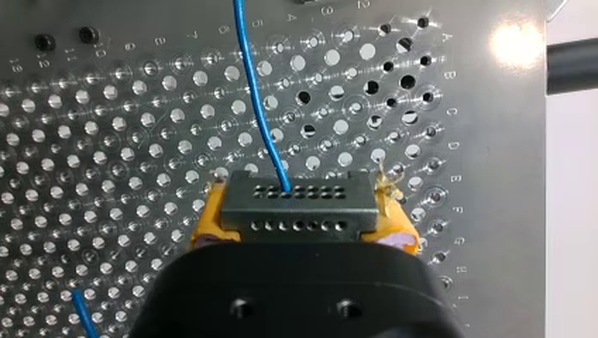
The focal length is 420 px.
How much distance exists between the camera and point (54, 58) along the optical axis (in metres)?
0.266

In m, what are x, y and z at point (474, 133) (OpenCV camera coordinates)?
(0.101, -0.023, 0.242)

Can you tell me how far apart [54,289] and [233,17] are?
0.245 metres

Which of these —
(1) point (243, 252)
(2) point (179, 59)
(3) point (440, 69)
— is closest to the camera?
(1) point (243, 252)

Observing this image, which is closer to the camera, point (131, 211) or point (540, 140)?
point (540, 140)

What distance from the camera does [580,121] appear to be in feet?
0.791

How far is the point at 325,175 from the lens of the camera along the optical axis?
0.865ft

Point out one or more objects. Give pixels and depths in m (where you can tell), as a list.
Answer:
- blue cable (255,106)
- perforated desk (106,141): 0.279 m
- black connector (296,204): 0.116 m

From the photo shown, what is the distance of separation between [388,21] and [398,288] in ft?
0.616

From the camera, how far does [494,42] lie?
0.226 meters

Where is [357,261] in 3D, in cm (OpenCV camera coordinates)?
(1.2, 1.7, 8.4)

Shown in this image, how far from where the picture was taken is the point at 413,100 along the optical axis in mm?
241

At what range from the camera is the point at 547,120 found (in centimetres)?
24.0

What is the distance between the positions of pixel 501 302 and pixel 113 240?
265 millimetres

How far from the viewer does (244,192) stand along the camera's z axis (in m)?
0.123

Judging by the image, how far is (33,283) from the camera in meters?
0.324

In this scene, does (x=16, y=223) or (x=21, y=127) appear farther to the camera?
(x=16, y=223)

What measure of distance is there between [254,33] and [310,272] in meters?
0.192
